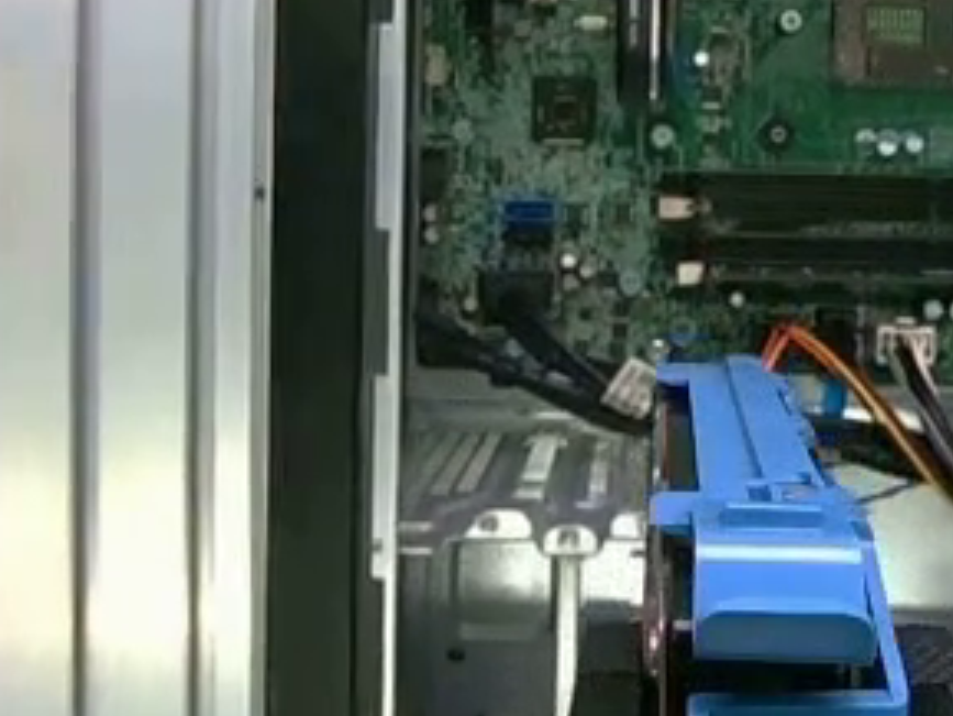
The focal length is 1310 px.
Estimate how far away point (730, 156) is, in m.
0.44
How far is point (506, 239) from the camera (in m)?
0.43
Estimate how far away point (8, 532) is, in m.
0.45
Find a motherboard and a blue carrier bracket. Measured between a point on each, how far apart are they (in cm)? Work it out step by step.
Motherboard: at (802, 21), depth ≈ 43.9 cm
Blue carrier bracket: at (796, 704), depth ≈ 12.5 cm
Offset across the image ≈ 10.9 cm
Depth offset = 43.9 − 12.5 = 31.4 cm
Total distance = √(offset across the image² + depth offset²) = √(10.9² + 31.4²) = 33.2 cm
